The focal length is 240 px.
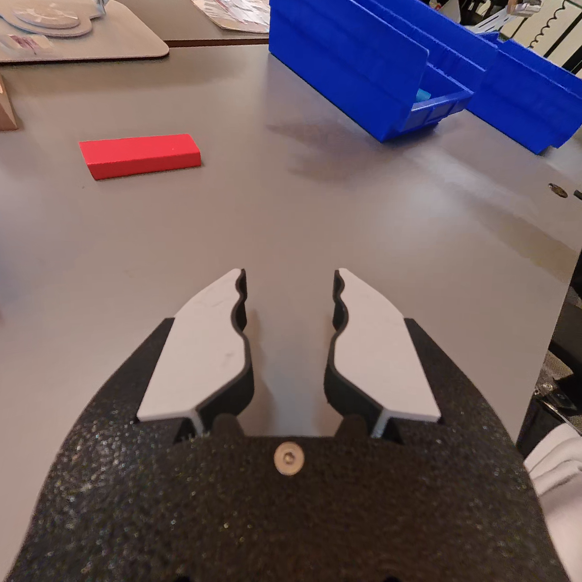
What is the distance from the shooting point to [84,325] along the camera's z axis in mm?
151

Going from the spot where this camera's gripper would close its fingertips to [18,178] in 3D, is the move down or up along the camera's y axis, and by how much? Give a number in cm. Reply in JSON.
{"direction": "up", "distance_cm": 7.6}

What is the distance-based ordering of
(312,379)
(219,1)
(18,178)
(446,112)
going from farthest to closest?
1. (219,1)
2. (446,112)
3. (18,178)
4. (312,379)

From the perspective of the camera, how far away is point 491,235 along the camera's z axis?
11.81 inches

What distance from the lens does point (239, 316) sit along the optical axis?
0.100 m

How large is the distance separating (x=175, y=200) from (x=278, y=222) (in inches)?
3.66

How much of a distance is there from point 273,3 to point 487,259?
1.542ft

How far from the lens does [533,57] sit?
1.854 ft

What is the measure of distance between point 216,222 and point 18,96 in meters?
0.228

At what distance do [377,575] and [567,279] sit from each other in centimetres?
41.2

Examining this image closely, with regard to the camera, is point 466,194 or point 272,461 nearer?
point 272,461

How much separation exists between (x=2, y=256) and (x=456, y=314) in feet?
1.146

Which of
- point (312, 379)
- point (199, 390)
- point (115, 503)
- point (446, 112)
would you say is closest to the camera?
point (115, 503)

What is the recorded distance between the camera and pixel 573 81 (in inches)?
21.46

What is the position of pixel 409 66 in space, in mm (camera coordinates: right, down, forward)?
(133, -253, 275)

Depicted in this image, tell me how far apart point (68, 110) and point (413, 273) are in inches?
14.60

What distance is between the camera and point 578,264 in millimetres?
762

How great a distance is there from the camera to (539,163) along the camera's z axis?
1.486 feet

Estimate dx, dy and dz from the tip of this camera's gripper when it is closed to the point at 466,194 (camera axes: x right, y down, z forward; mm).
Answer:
(242, -122, 193)

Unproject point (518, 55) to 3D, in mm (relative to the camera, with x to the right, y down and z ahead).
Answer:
(538, -555, 577)

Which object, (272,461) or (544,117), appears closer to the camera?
(272,461)

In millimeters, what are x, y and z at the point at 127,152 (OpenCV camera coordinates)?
(-139, -118, 208)

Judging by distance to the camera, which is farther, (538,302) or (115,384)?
(538,302)

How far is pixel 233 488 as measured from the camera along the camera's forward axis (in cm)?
4.5

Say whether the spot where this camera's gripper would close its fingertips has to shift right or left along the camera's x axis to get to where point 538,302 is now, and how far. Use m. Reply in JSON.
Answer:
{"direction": "right", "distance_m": 0.263}

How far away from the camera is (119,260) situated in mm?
176

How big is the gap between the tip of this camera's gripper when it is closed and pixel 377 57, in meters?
0.329
